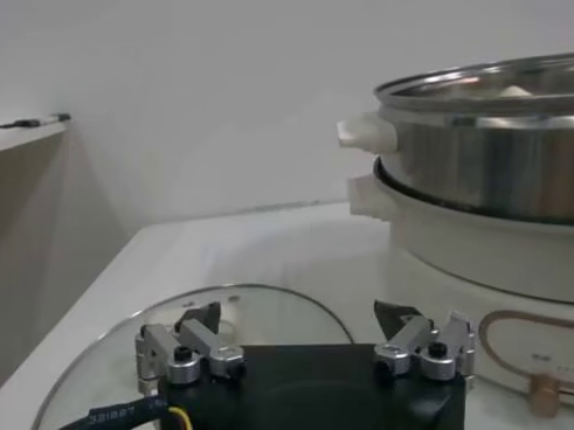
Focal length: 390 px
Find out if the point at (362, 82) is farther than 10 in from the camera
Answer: Yes
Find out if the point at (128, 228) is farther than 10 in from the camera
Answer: Yes
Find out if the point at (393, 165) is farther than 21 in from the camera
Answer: No
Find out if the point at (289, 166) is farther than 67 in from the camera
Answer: No
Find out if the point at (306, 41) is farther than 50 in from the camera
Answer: No
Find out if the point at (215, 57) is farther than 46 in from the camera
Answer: No
